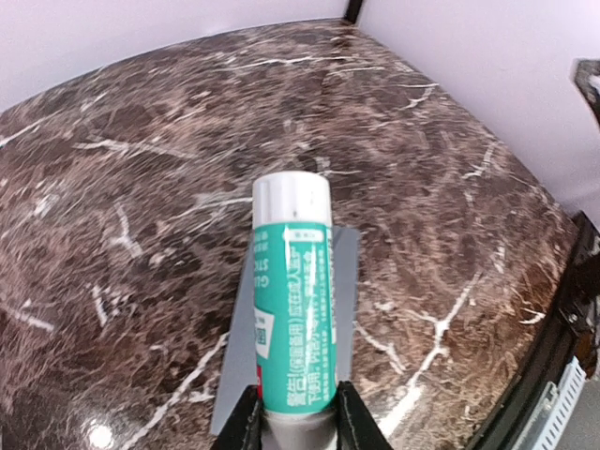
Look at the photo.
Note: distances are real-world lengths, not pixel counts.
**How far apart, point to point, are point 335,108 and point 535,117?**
0.433m

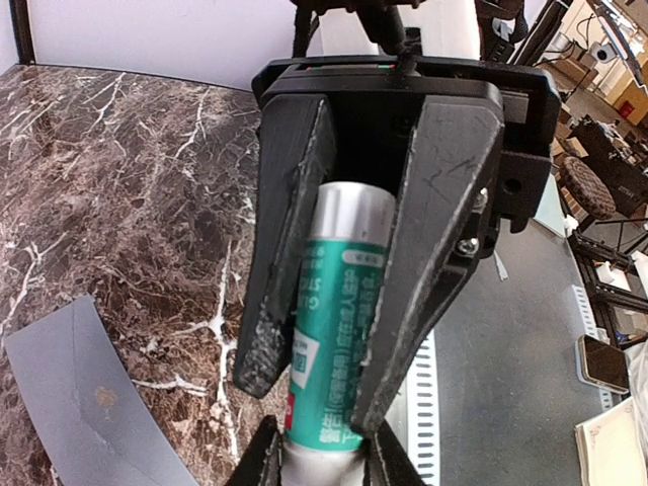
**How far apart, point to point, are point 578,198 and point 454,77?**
1.415m

